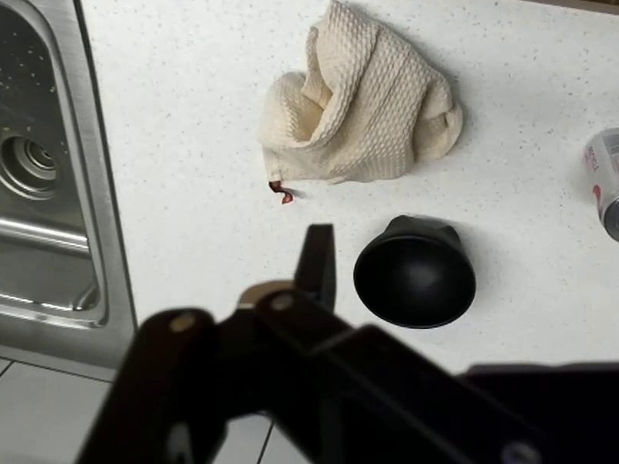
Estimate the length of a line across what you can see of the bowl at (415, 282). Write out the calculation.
Physical size ≈ 11.6 cm
Edges: (377, 236), (460, 316)
Apparent size = √((460 - 377)² + (316 - 236)²) = 115 px
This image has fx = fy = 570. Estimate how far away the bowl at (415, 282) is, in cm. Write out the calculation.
Depth = focal length · physical size / apparent size = 570 · 11.6 / 115 = 57.5 cm
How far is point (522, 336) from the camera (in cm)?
65.0
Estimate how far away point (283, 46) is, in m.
0.518
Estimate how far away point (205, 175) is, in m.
0.606
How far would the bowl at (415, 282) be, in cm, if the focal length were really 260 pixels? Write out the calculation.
Depth = focal length · physical size / apparent size = 260 · 11.6 / 115 = 26.2 cm
